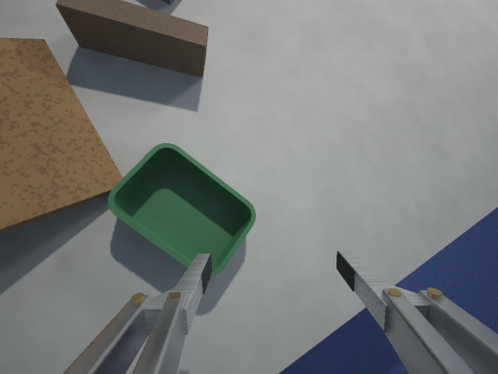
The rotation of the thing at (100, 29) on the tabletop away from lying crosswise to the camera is 5°.
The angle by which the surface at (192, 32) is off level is 0°.
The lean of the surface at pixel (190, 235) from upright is 90°.
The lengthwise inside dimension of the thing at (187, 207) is 10.2 centimetres.
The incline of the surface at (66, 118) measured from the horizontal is 20°.
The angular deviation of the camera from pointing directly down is 19°.
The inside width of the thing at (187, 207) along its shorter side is 6.7 centimetres.
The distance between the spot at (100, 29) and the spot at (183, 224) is 19.4 centimetres.
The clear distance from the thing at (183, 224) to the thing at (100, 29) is 9.8 centimetres.
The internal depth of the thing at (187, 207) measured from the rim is 3.0 centimetres.
